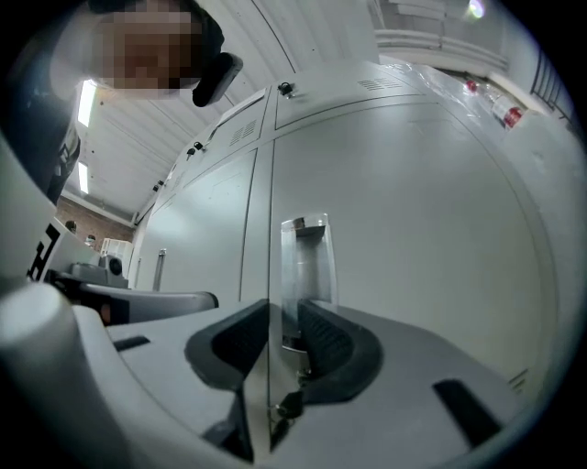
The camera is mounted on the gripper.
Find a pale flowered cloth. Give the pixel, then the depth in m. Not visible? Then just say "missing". missing
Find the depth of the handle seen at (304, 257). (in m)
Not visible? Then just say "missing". 0.11
